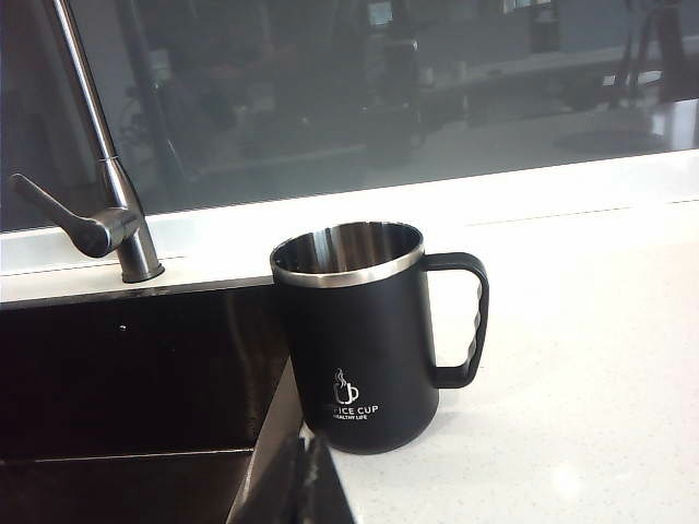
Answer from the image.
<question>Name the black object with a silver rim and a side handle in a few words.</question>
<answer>A black mug</answer>
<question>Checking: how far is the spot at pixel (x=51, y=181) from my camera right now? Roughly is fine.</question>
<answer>64 cm</answer>
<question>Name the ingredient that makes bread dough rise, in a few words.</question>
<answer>Yeast</answer>
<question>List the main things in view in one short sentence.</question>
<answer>A black mug, a metal faucet, a dark sink, a white countertop and a dark glass panel are in view.</answer>
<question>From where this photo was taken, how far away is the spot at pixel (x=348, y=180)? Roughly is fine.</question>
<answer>61 cm</answer>
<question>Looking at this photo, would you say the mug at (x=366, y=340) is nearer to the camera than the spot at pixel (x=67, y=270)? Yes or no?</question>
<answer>yes</answer>
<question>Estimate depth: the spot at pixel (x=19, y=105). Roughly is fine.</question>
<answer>61 cm</answer>
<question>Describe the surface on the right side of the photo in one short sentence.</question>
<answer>It is a white, lightly speckled countertop.</answer>
